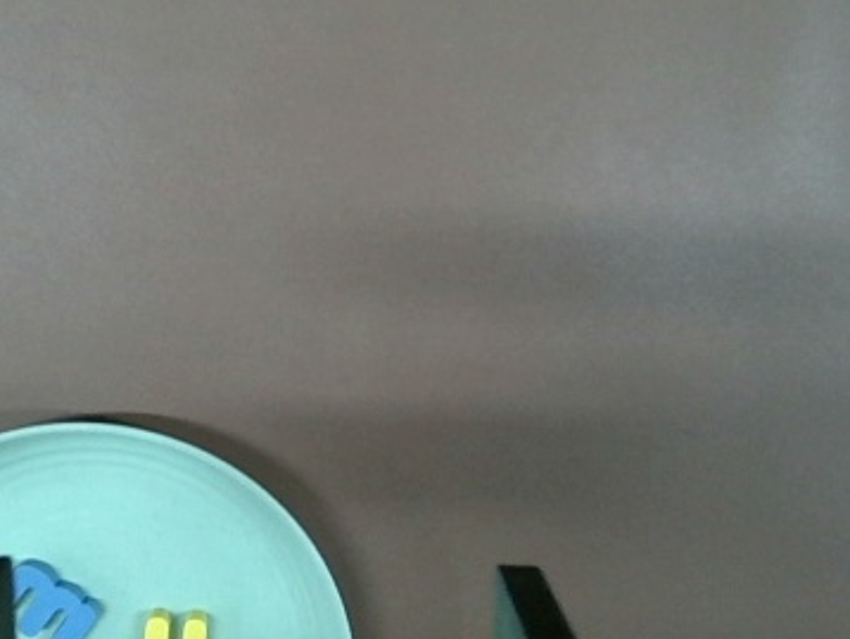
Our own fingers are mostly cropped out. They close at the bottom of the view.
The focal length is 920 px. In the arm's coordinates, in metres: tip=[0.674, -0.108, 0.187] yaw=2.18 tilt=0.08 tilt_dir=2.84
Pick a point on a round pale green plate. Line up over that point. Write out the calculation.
Round pale green plate: pixel (141, 516)
Spot straight below the gripper: (255, 414)
Offset right in the image ~ -0.044 m
Offset up in the image ~ -0.037 m
Image right, in the arm's axes = (cos(yaw), sin(yaw)) = (cos(2.18), sin(2.18)) = (-0.572, 0.820)
Image up, in the arm's axes = (-sin(yaw), cos(yaw)) = (-0.820, -0.572)
Move = offset right * image right + offset up * image up = -0.044 * (-0.572, 0.820) + (-0.037) * (-0.820, -0.572) = (0.056, -0.015) m
Target = tip + move = (0.674, -0.108) + (0.056, -0.015) = (0.730, -0.123) m
Distance to move = sqrt(0.056**2 + (-0.015)**2) = 0.058 m
Lined up already (within 0.02 m)? 0.058 >= 0.02, so no
